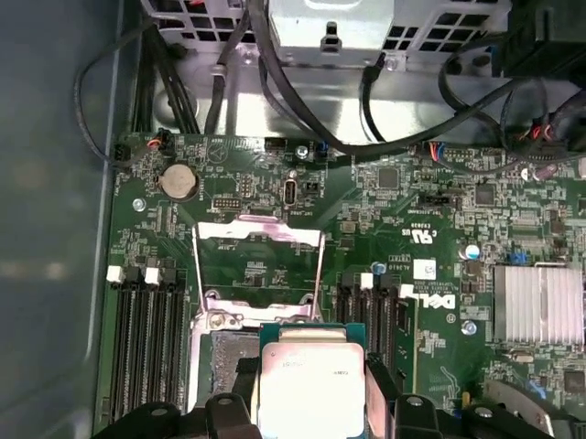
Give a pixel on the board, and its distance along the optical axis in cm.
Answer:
(366, 196), 21.5 cm

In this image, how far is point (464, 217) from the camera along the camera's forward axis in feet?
0.702

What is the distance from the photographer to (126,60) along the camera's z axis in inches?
8.89

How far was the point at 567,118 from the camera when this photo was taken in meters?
0.217

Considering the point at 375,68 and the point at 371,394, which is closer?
the point at 371,394

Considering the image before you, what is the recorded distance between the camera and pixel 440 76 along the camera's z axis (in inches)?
8.27

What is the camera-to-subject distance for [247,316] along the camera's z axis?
0.201 metres

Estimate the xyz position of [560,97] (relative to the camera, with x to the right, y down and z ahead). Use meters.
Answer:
(0.169, -0.079, 0.225)

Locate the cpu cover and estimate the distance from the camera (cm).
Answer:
(262, 230), 21.2 cm

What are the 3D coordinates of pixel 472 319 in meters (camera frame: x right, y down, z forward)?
(0.105, 0.056, 0.209)

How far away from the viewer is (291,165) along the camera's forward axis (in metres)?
0.217

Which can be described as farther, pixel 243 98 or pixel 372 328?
pixel 243 98

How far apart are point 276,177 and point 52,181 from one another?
0.113 metres

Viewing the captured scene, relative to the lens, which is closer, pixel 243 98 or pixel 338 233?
pixel 338 233

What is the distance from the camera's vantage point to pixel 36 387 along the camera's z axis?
0.159 meters

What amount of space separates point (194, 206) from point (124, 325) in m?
0.078

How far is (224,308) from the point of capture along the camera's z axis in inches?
8.06

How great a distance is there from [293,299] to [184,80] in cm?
15.9
